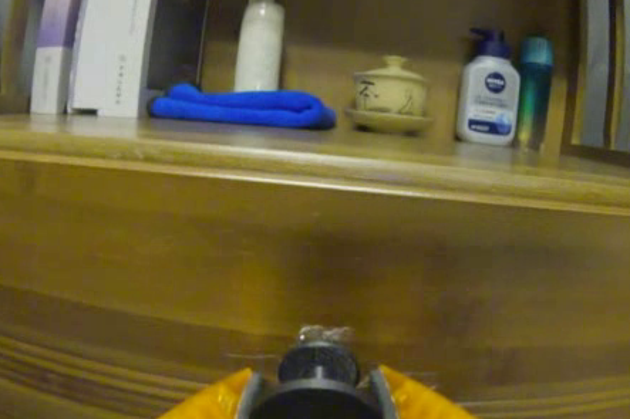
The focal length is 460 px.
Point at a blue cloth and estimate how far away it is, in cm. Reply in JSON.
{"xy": [282, 108], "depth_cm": 34.4}
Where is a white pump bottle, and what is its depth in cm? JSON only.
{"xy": [262, 23], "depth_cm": 42.3}
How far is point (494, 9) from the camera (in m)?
0.455
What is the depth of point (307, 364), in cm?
12.8
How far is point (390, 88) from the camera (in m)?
0.405
